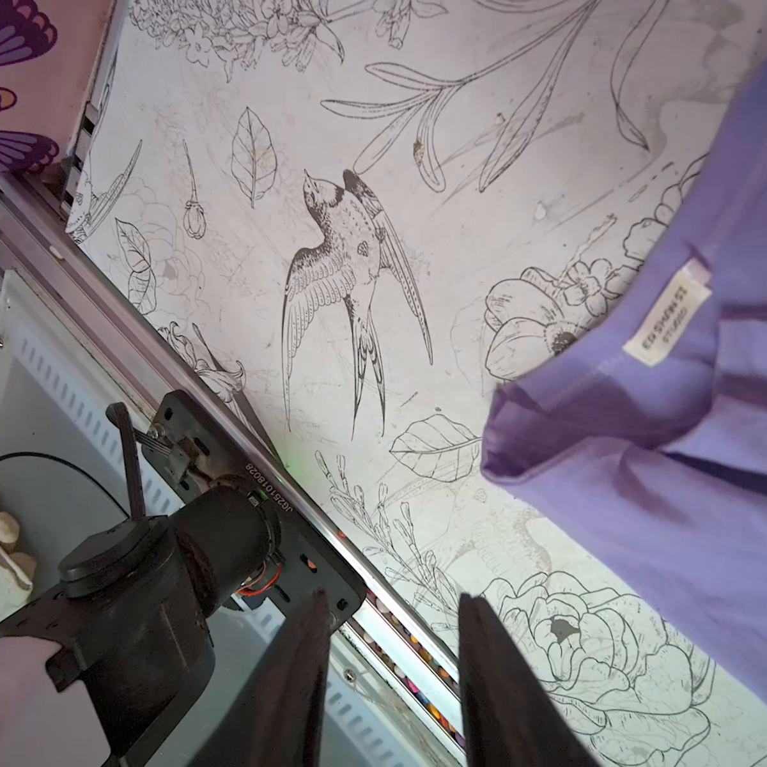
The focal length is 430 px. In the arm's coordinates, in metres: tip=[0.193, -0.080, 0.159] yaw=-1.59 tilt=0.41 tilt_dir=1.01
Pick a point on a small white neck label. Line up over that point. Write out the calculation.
Small white neck label: pixel (665, 311)
Where the gripper would land: (493, 402)
Error right in the picture: about 0.073 m
Error up in the picture: about 0.049 m
Picture right, in the arm's axes = (cos(yaw), sin(yaw)) = (cos(-1.59), sin(-1.59)) = (-0.019, -1.000)
Picture up, in the arm's axes = (-sin(yaw), cos(yaw)) = (1.000, -0.019)
Move = error right * picture right + error up * picture up = 0.073 * (-0.019, -1.000) + 0.049 * (1.000, -0.019) = (0.048, -0.074) m
Goal = tip + move = (0.193, -0.080) + (0.048, -0.074) = (0.241, -0.154) m
Length of the move = sqrt(0.048^2 + (-0.074)^2) = 0.088 m
Lined up to begin with (within 0.02 m)? 0.088 >= 0.02, so no
